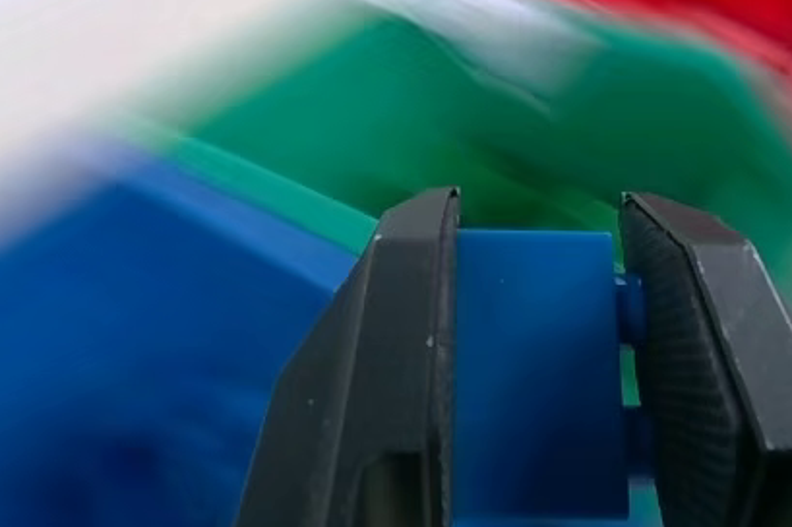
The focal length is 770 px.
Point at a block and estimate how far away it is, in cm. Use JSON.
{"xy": [535, 372], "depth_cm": 8.3}
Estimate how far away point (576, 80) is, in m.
0.247
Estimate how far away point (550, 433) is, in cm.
8.1
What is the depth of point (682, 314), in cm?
7.2
